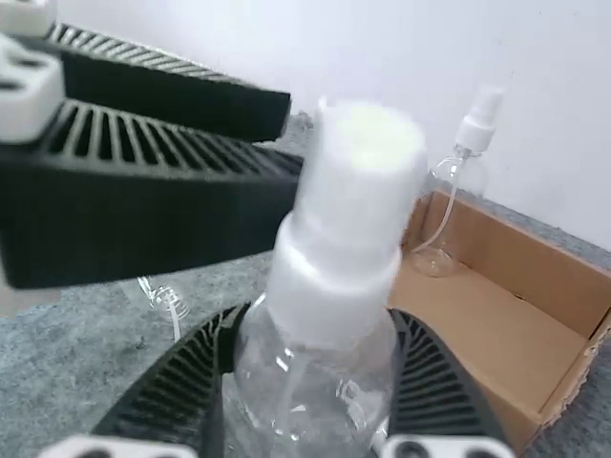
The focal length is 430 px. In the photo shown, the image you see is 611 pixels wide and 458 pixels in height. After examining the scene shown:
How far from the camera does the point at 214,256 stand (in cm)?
7.6

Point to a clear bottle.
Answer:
[310, 366]

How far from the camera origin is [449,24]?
0.45m

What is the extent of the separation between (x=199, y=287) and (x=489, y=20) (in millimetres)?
372

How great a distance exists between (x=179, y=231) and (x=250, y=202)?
1.3 centimetres

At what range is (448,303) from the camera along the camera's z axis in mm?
327

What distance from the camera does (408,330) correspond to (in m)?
0.11

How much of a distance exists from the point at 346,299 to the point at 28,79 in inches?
2.34

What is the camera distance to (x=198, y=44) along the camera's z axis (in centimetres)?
71.9

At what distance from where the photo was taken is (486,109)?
0.28 m

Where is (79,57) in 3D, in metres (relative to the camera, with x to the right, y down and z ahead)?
(-0.052, -0.038, 0.095)

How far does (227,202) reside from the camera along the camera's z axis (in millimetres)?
72

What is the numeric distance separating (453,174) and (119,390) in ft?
0.84

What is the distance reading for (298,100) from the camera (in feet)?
2.03

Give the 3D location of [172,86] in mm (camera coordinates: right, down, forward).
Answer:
(-35, -35, 107)

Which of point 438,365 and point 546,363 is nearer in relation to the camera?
point 438,365

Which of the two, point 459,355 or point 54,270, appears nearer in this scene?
point 54,270

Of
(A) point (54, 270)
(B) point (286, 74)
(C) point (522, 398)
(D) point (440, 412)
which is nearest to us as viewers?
(A) point (54, 270)
